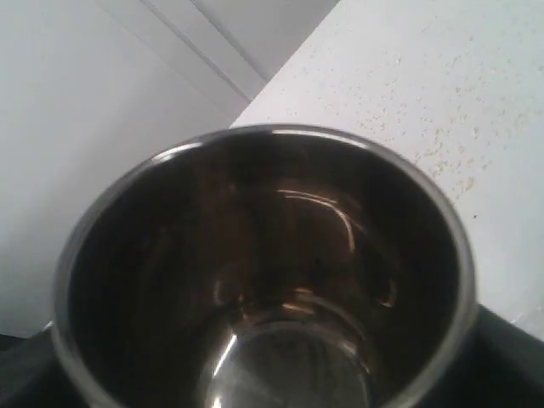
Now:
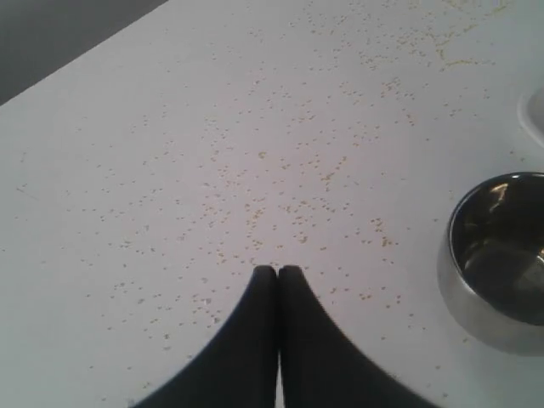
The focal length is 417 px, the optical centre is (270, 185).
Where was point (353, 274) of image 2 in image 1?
out of view
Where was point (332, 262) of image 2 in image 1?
out of view
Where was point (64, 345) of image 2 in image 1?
out of view
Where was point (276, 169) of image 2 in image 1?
out of view
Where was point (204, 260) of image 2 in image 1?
out of view
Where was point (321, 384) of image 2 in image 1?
on the gripper
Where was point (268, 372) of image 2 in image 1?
on the gripper
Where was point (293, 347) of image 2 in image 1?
on the gripper
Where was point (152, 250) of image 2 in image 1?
out of view
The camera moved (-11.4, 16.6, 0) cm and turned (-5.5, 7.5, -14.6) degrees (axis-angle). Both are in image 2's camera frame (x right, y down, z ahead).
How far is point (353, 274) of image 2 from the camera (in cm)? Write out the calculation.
Same point in image 1: out of view, so can't triangulate
Estimated depth ≈ 26.7 cm
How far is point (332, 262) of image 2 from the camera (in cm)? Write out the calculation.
Same point in image 1: out of view, so can't triangulate
Estimated depth ≈ 27.5 cm
